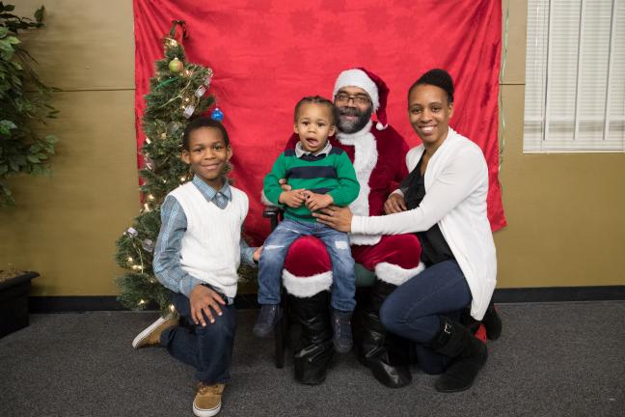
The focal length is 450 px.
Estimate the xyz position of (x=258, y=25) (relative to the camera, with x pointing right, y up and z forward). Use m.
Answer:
(-0.35, 1.17, 2.86)

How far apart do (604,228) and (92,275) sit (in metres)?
3.59

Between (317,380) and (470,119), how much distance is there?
1.91 m

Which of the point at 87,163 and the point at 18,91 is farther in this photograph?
the point at 87,163

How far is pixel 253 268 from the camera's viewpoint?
274cm

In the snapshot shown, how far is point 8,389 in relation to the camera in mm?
2051

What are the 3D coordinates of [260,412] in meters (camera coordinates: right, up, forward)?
(-0.21, -0.85, 1.86)

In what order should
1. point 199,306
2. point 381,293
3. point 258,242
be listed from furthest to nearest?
point 258,242 > point 381,293 > point 199,306

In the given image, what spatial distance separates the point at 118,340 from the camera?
2.62 metres

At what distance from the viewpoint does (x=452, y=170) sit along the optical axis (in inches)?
78.9

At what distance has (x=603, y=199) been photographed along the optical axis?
10.1 ft

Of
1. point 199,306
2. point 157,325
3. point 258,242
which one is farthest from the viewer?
point 258,242

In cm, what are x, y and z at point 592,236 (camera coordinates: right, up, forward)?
(195, -19, 312)

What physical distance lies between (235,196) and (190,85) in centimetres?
86

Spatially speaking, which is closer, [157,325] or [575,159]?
[157,325]

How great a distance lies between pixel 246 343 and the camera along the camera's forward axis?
256cm

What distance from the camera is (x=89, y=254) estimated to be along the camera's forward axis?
3.13 metres

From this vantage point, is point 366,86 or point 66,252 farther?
point 66,252

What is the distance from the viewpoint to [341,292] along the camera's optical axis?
6.75 feet

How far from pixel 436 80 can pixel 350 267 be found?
0.94 m

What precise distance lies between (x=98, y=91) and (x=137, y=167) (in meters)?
0.56

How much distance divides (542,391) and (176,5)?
2.93 metres

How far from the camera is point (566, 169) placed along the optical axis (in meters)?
3.06
